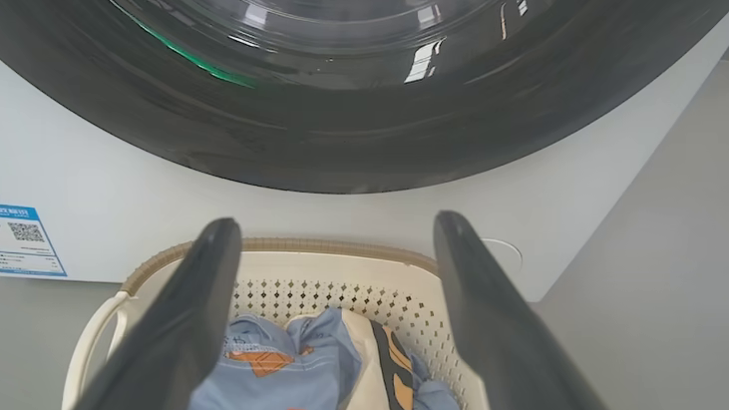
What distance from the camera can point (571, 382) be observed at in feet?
0.222

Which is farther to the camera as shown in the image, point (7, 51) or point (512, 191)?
point (512, 191)

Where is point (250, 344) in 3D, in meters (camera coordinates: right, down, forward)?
(-0.092, 0.114, 0.405)

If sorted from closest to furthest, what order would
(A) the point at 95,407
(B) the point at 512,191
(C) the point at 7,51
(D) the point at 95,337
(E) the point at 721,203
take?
(A) the point at 95,407
(C) the point at 7,51
(D) the point at 95,337
(B) the point at 512,191
(E) the point at 721,203

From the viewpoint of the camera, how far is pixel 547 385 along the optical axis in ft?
0.223

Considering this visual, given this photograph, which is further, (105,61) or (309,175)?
(309,175)

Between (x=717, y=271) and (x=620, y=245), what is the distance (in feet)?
0.461

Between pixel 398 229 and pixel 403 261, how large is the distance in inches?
1.24

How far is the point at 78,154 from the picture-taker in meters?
0.372

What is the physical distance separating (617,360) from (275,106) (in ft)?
1.615

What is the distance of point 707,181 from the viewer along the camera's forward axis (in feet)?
2.792

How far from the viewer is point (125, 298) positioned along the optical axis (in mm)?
368

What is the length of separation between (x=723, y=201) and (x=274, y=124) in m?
0.826

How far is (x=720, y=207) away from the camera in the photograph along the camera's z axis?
2.637ft

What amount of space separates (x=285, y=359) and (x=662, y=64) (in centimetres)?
33.8

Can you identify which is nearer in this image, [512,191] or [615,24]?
[615,24]

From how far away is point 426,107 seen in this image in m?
0.321

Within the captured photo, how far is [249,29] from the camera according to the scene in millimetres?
308

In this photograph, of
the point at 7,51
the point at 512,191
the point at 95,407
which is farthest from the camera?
the point at 512,191

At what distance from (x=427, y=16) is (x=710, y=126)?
93.6 centimetres

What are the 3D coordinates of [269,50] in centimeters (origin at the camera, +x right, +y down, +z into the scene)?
(-6.0, -9.9, 30.8)

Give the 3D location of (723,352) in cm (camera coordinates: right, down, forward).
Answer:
(43.5, 17.9, 60.5)

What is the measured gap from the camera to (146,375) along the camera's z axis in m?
0.070
